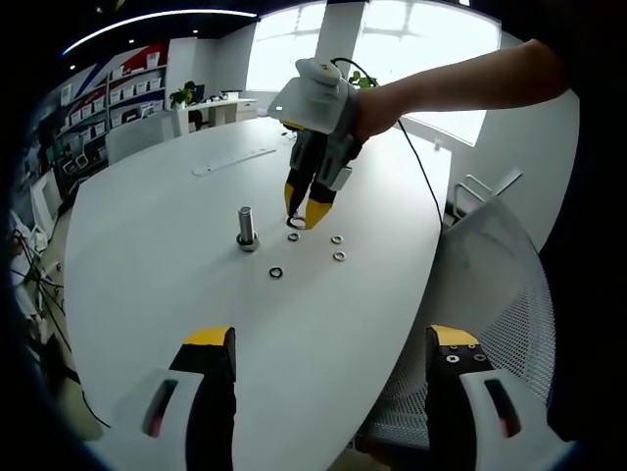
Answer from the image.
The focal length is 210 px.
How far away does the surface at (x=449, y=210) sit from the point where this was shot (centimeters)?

around 135.5 centimeters

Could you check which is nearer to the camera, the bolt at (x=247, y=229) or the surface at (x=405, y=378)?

the surface at (x=405, y=378)

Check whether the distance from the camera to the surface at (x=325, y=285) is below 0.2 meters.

no

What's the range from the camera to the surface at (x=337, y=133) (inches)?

around 7.7 inches

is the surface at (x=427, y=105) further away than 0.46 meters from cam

no

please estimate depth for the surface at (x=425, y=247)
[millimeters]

around 373 millimeters

